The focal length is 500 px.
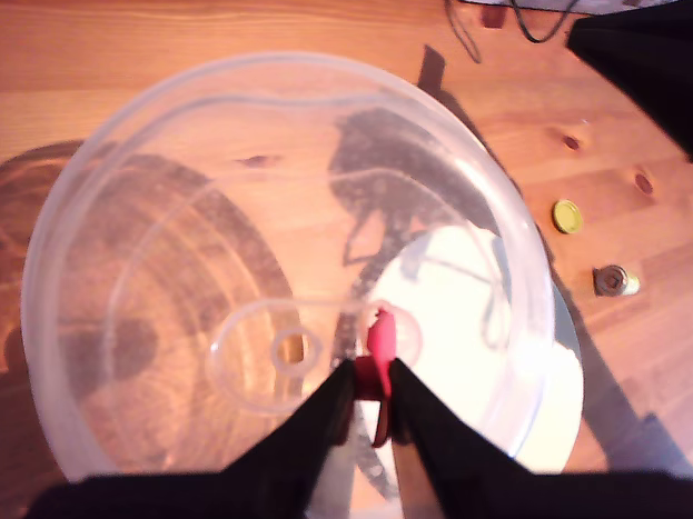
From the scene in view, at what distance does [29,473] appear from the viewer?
0.232 metres

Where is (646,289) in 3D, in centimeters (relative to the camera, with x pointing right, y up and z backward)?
(28.8, -2.9, -47.8)

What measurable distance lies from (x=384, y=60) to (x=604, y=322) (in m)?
0.293

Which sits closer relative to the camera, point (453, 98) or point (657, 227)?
point (453, 98)

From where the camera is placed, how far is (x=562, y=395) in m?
0.388

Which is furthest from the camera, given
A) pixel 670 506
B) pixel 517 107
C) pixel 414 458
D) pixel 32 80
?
pixel 517 107

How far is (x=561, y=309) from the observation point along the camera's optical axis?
0.417 m

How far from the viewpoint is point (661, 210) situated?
51.4 cm

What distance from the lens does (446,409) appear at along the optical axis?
101mm

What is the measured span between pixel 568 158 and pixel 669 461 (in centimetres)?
29.3

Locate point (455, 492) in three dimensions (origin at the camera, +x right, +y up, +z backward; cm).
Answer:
(1.5, -3.2, -6.9)

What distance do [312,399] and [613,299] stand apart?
0.426 m

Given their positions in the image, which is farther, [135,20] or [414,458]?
[135,20]

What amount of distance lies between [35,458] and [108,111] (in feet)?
0.583

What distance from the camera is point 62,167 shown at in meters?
0.263

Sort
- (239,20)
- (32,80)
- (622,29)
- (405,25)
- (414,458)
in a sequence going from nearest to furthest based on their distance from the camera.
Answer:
(414,458) → (622,29) → (32,80) → (239,20) → (405,25)

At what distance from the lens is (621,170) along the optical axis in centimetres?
49.3

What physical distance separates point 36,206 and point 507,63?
0.378 m

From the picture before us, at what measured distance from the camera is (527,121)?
0.441 m

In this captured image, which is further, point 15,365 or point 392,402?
point 15,365

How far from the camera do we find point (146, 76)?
0.953ft

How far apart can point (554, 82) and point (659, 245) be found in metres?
0.196

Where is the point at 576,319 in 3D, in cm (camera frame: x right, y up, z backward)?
(19.6, -5.1, -42.5)
